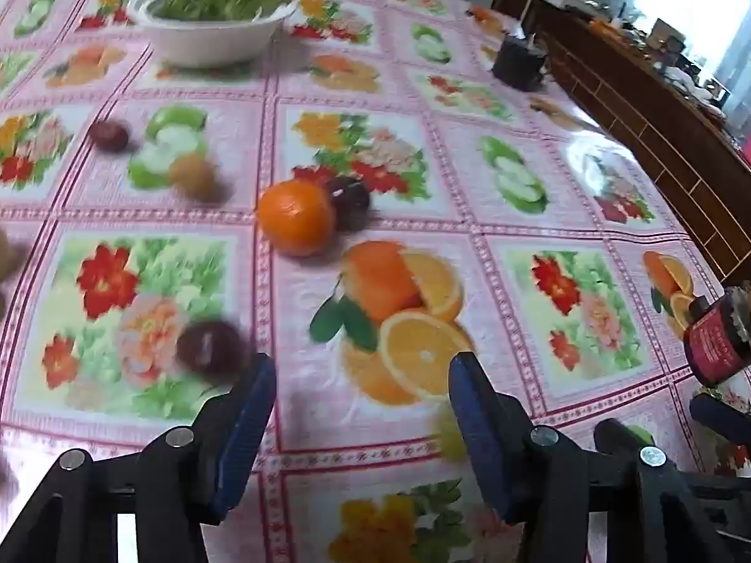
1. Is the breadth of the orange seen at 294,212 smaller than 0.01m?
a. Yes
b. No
b
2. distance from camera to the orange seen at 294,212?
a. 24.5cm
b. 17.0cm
b
